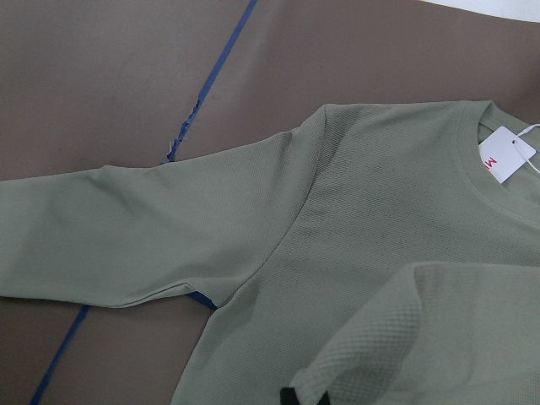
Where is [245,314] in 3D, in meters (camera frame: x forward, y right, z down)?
(0.377, -0.024, 0.109)

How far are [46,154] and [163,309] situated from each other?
0.829 feet

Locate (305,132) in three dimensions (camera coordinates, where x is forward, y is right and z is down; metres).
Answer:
(0.423, 0.037, -0.074)

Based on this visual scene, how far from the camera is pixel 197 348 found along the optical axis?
1.231ft

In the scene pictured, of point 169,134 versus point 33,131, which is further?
point 33,131

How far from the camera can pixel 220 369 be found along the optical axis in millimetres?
367

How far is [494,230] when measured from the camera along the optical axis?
14.08 inches

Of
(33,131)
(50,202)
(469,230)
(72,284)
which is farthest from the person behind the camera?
(33,131)

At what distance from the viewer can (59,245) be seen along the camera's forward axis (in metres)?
0.44

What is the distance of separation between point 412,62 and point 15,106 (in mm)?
502

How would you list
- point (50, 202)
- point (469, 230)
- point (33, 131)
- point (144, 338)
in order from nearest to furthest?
point (469, 230) → point (144, 338) → point (50, 202) → point (33, 131)

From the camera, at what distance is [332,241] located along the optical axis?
1.259 ft

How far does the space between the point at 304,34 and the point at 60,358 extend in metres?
0.45

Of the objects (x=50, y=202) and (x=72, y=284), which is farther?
(x=50, y=202)

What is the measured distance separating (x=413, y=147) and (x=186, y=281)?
269mm

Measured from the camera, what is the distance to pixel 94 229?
43.9 centimetres

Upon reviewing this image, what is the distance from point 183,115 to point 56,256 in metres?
0.21

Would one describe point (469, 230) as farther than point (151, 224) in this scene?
No

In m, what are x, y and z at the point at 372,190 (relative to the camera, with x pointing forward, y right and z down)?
(0.391, 0.102, -0.011)

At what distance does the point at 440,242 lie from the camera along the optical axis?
364 millimetres

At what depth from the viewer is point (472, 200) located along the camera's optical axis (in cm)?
36.9

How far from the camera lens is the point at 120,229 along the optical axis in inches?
17.03

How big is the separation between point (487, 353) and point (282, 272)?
0.19m
